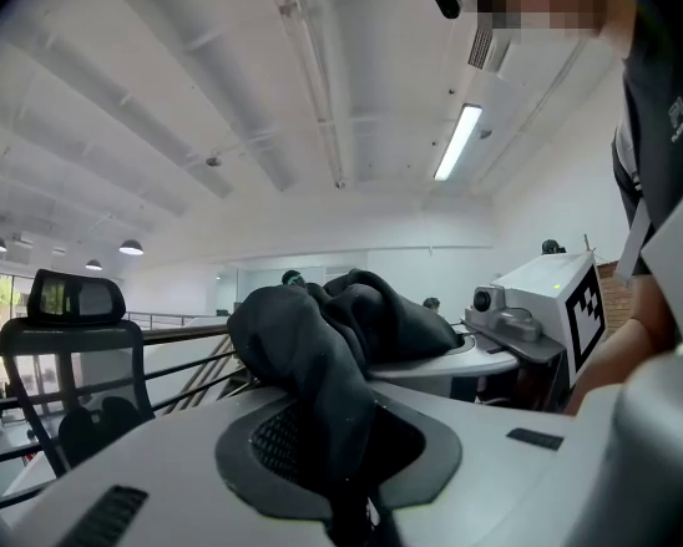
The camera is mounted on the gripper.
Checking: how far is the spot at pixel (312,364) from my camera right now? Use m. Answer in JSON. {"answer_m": 0.09}
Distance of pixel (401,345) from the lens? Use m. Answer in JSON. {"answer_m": 0.12}
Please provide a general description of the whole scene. The photo shows a bright indoor space with a high ceiling, a long light fixture and several hanging lamps. Dark fabric lies bunched up in the centre, with an office chair and metal railings to the left. A person stands at the right edge, near a white object bearing a black and white square marker.
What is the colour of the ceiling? The ceiling is white.
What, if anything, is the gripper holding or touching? The gripper appears to be touching a bunched-up piece of dark fabric.
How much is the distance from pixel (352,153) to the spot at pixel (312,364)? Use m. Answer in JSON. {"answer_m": 3.13}
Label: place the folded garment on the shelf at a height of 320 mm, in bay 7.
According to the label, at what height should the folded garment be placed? The folded garment should be placed at a height of 320 mm.
